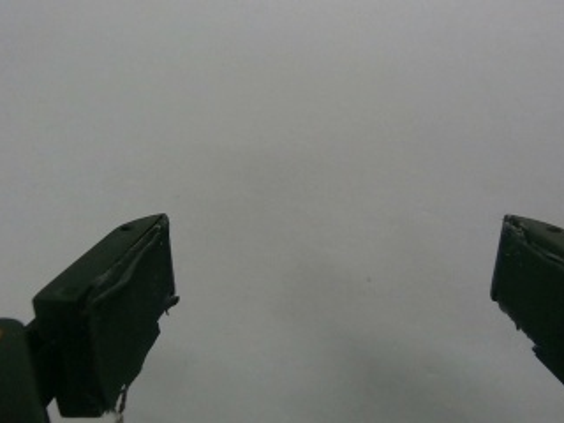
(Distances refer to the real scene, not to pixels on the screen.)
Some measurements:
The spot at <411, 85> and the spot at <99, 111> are 6.7in apart.
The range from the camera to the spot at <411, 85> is 8.5in.
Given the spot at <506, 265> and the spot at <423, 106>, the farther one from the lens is the spot at <423, 106>.
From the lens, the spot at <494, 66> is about 8.9in away.
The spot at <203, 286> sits 5.9in from the camera.
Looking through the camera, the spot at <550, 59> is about 9.2in away.
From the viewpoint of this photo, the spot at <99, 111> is 8.0in away.
